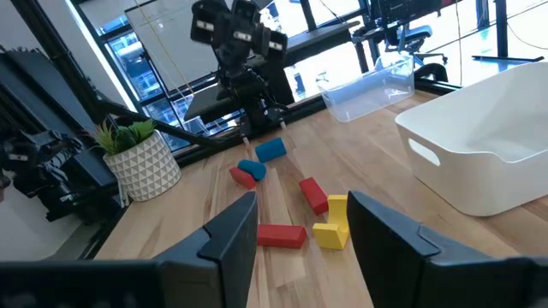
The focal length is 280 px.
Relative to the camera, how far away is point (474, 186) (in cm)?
25.9

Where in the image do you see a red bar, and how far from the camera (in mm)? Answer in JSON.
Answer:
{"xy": [282, 235], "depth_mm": 343}

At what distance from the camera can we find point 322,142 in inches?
22.44

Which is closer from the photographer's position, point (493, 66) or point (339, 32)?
point (339, 32)

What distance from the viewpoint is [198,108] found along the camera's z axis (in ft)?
3.510

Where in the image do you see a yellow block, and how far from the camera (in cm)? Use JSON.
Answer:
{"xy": [333, 219], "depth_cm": 33.9}

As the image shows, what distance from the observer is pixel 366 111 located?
0.622 meters

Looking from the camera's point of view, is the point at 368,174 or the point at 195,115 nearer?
the point at 368,174

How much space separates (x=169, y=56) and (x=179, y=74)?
20.5 centimetres

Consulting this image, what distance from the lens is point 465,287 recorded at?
48 mm

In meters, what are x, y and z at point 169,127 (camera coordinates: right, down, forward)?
(-0.285, -0.071, 0.715)

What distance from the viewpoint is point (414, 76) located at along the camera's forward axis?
0.652 m

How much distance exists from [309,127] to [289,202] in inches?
11.37

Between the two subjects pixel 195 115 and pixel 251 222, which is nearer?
pixel 251 222

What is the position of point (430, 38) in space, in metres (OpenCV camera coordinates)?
(1.903, -1.465, 3.459)

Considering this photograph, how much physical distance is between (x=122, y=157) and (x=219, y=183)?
0.724 ft

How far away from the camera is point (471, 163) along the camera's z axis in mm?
244

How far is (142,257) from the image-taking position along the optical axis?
1.430ft

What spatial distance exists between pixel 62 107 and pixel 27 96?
9.65 inches
